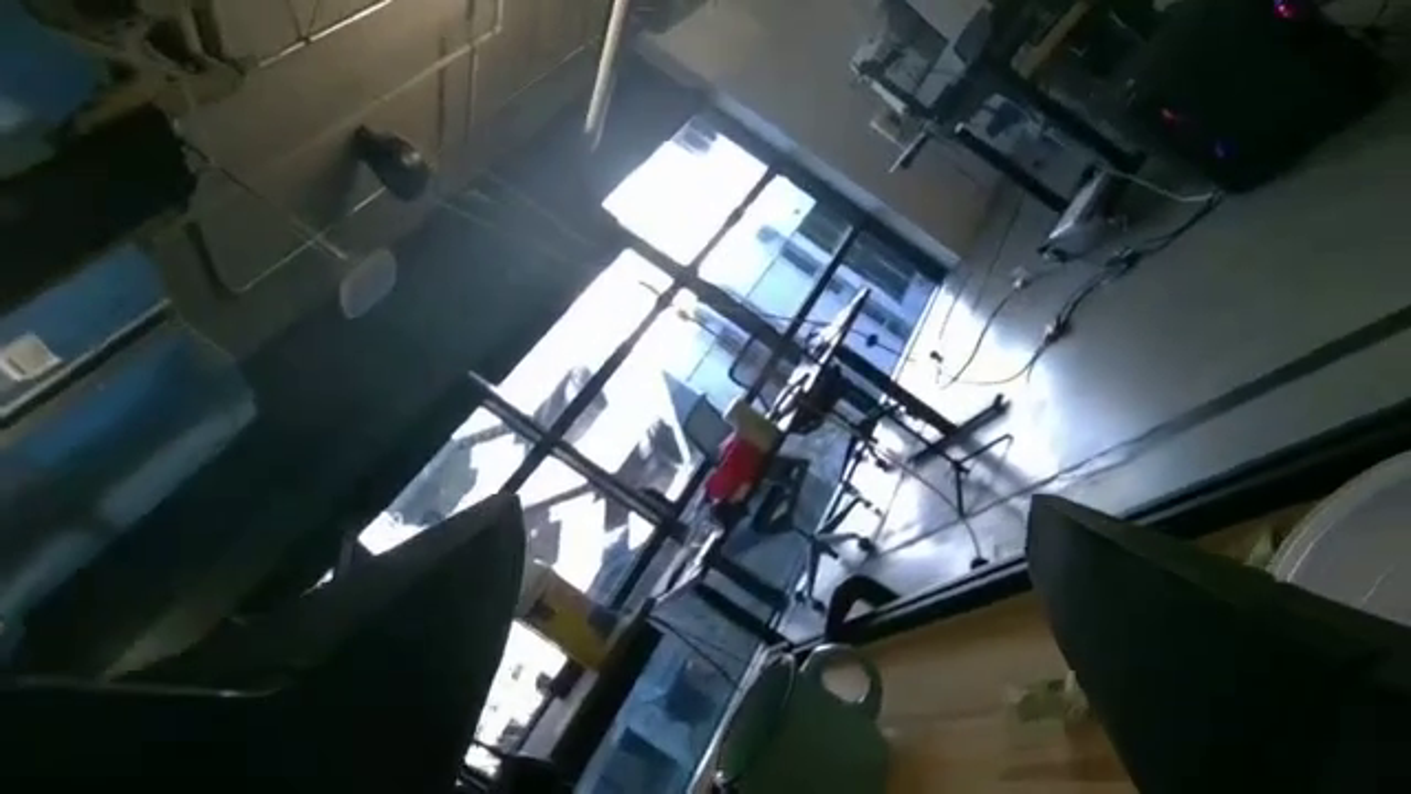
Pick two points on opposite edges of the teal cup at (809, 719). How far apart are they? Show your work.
Actual size: about 12.3 cm
Opposite edges: (733, 719), (876, 719)
Size in the image = 876 - 733 = 143 px
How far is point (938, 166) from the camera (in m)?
4.528
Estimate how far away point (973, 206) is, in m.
4.562
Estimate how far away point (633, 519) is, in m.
3.882
